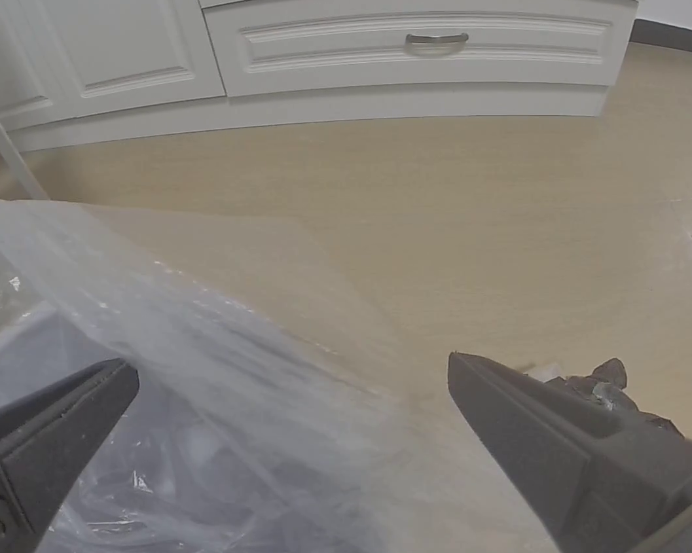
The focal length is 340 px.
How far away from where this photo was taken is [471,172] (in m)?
0.538

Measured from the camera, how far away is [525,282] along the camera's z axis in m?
0.424

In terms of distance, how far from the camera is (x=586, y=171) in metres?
0.528

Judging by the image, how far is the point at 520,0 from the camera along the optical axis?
41.5 centimetres

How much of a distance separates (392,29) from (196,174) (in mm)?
440

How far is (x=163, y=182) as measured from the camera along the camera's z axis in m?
0.560

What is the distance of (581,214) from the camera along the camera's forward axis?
478mm

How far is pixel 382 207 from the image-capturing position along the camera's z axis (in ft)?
1.661

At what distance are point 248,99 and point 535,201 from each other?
55.2 centimetres

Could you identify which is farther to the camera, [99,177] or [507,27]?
[99,177]

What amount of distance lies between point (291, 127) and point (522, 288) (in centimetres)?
50.6

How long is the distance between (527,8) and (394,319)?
540mm

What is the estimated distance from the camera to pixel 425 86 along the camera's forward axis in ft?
1.866

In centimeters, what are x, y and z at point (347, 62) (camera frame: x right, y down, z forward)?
(1.3, -37.0, 52.0)

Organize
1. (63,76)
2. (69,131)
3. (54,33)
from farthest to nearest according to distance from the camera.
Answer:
1. (69,131)
2. (63,76)
3. (54,33)

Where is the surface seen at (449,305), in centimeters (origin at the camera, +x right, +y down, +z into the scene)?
(12.4, 3.7, 41.4)

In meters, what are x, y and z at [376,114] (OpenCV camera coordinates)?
(0.068, -0.315, 0.626)

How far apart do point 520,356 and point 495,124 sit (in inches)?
18.04

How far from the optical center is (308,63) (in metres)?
0.520

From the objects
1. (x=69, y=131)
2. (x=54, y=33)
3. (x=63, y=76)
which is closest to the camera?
(x=54, y=33)

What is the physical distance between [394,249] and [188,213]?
32.8 cm

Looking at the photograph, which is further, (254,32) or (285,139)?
(285,139)

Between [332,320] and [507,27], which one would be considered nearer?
[332,320]
